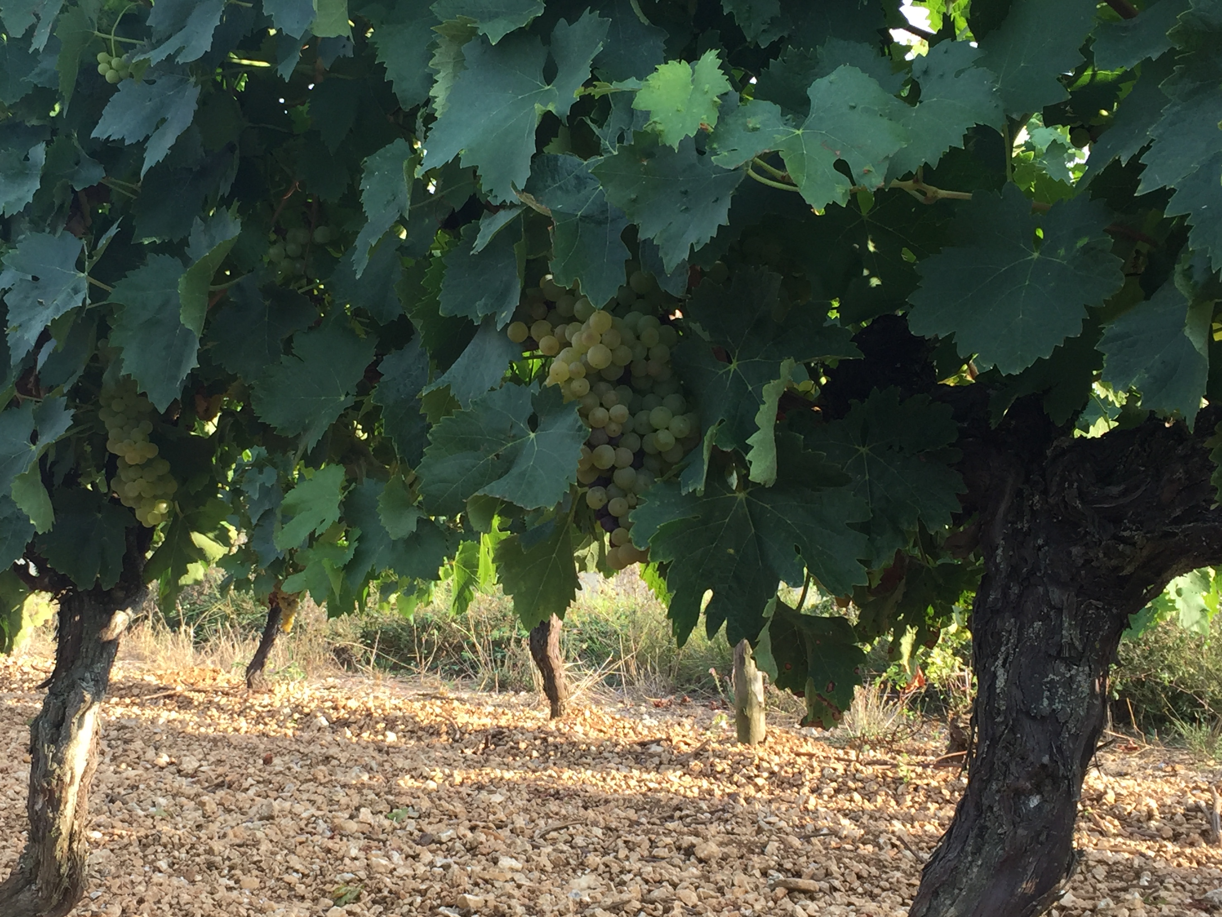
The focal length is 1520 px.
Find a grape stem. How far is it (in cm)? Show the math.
Position in the image: (901, 186)
Opposite edges: (746, 173), (971, 197)
Span in pixels = sqrt((971 - 746)**2 + (197 - 173)**2) = 226 px
True span ~ 14.4 cm
Distance = focal length * true span / span in pixels = 1520 * 14.4 / 226 = 96.8 cm
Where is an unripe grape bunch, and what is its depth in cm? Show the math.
Position in the image: (614, 392)
Opposite edges: (585, 297), (644, 561)
Span in pixels = sqrt((644 - 585)**2 + (561 - 297)**2) = 271 px
True span ~ 18.2 cm
Distance = focal length * true span / span in pixels = 1520 * 18.2 / 271 = 102.1 cm
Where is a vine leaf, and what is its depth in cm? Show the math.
Position in the image: (755, 542)
Opposite edges: (666, 580), (858, 498)
Span in pixels = sqrt((858 - 666)**2 + (580 - 498)**2) = 209 px
True span ~ 13.5 cm
Distance = focal length * true span / span in pixels = 1520 * 13.5 / 209 = 98.2 cm
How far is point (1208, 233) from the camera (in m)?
0.829
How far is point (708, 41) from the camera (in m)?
1.007
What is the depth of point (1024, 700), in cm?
109.7
